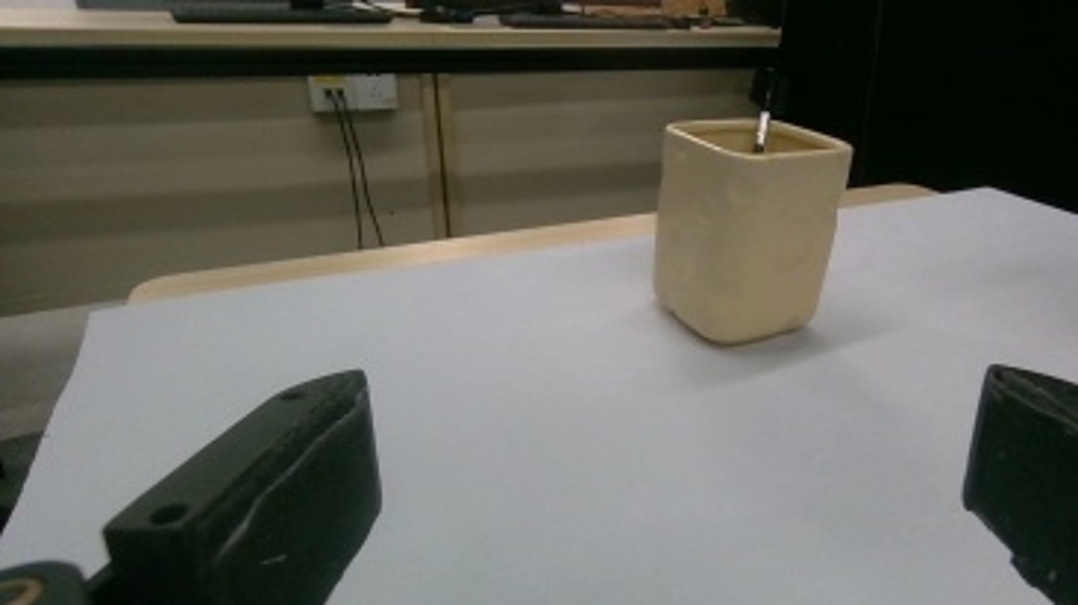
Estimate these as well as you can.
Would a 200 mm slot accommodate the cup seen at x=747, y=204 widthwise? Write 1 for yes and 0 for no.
1
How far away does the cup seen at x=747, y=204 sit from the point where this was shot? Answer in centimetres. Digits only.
31.3
